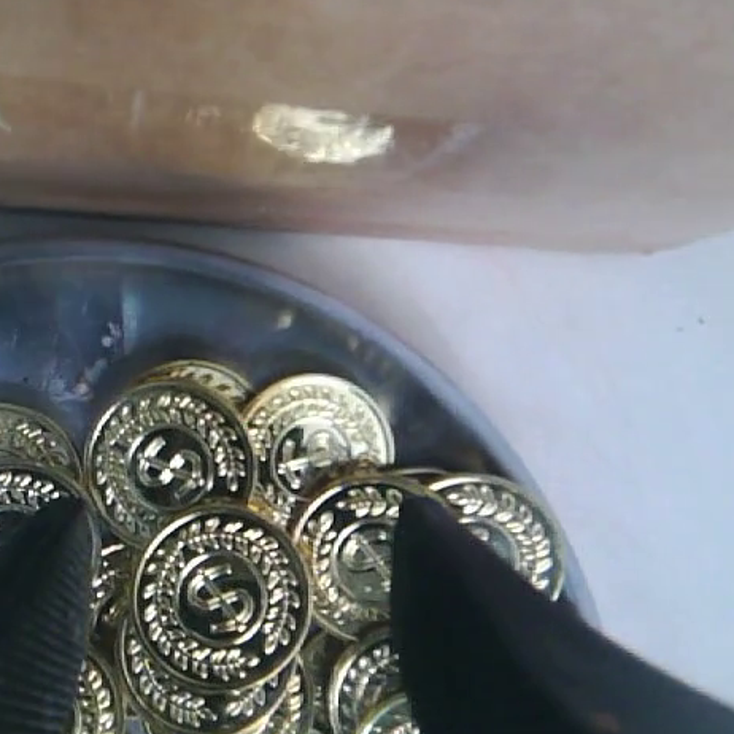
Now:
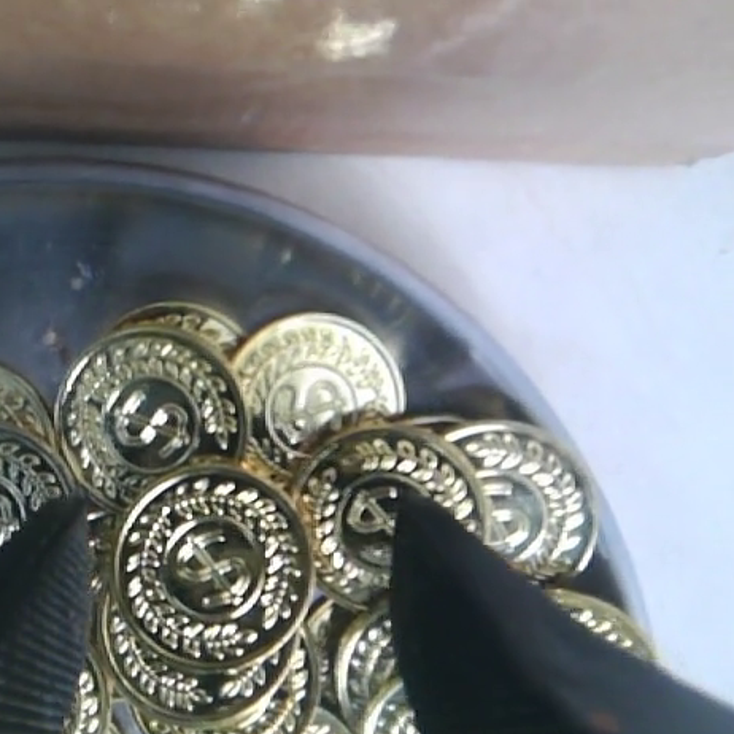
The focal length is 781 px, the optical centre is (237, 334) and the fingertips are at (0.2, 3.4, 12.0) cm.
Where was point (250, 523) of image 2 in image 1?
[255, 558]
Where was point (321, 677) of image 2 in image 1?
[315, 702]
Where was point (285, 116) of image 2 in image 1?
[293, 208]
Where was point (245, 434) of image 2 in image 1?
[252, 478]
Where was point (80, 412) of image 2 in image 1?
[106, 455]
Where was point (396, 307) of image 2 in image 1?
[386, 370]
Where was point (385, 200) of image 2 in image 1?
[380, 280]
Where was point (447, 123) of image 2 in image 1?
[434, 217]
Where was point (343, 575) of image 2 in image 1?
[337, 609]
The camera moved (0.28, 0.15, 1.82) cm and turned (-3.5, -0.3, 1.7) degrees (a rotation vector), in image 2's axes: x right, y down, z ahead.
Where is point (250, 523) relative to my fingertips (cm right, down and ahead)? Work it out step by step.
In image 1: (255, 558)
Lens distortion: small
With the camera's turn undone = (255, 558) rotated by (3.5, 0.3, -1.7) degrees = (265, 507)
Shift in y = 507 − 523 = -16 px
Pixels from centre = 507 − 334 = 173 px
Depth = (focal length × move down − pixels from centre × move ahead) / shift = (781 × 0.15 − 173 × 1.82) / (-16) = (117.15 − 314.86) / (-16) = -197.71 / (-16) = 12.4 cm
Right of the camera = (x − centre x) × depth / focal length = (250 − 237) × 12.4 / 781 = 0.2 cm
Down from the camera = (y − centre y) × depth / focal length = (523 − 334) × 12.4 / 781 = 3.0 cm
From the fingertips = (right, down, depth) − fingertips = (0.2, 3.0, 12.4) − (0.2, 3.4, 12.0) = (0.0, -0.4, 0.4) cm
If I closed now, would that point be between the fingertips? maybe
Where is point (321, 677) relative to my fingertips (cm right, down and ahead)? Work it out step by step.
In image 1: (315, 702)
Lens distortion: small
With the camera's turn undone = (315, 702) rotated by (3.5, 0.3, -1.7) degrees = (327, 643)
Shift in y = 643 − 677 = -34 px
Pixels from centre = 643 − 334 = 309 px
Depth = (focal length × move down − pixels from centre × move ahead) / shift = (781 × 0.15 − 309 × 1.82) / (-34) = (117.15 − 562.38) / (-34) = -445.23 / (-34) = 13.1 cm
Right of the camera = (x − centre x) × depth / focal length = (321 − 237) × 13.1 / 781 = 1.4 cm
Down from the camera = (y − centre y) × depth / focal length = (677 − 334) × 13.1 / 781 = 5.8 cm
From the fingertips = (right, down, depth) − fingertips = (1.4, 5.8, 13.1) − (0.2, 3.4, 12.0) = (1.2, 2.4, 1.1) cm
If I closed now, would that point be between the fingertips? no
